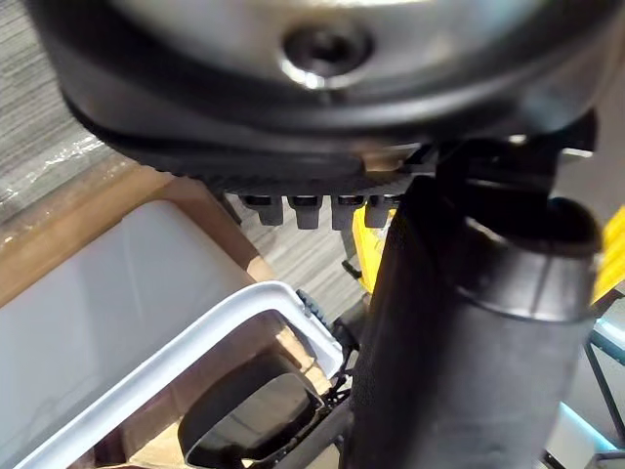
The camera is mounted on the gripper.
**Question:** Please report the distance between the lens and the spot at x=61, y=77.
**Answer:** approx. 4.7 centimetres

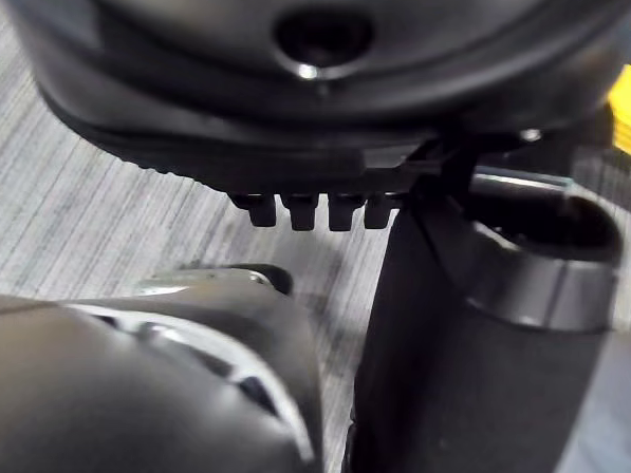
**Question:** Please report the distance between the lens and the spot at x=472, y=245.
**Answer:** approx. 4.8 centimetres

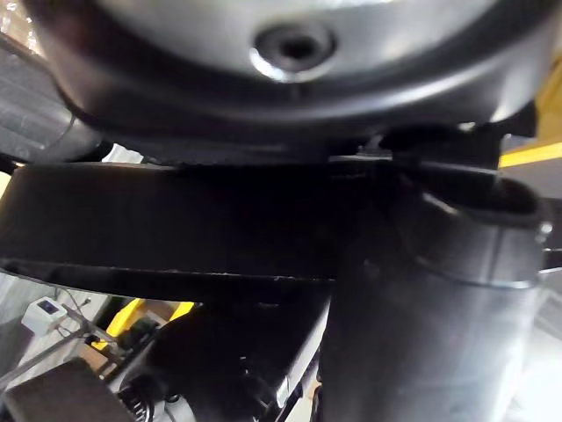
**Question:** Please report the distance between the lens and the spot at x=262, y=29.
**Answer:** approx. 4.0 centimetres

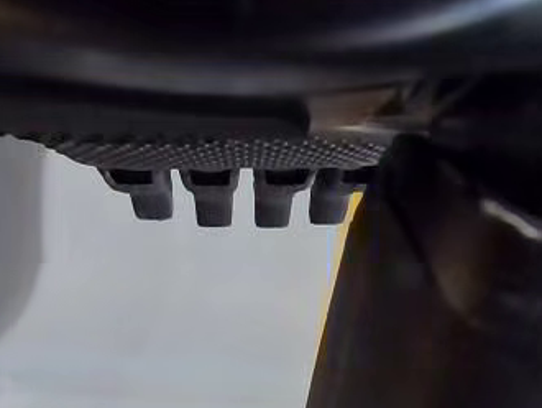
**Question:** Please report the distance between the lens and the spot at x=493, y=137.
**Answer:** approx. 5.4 centimetres

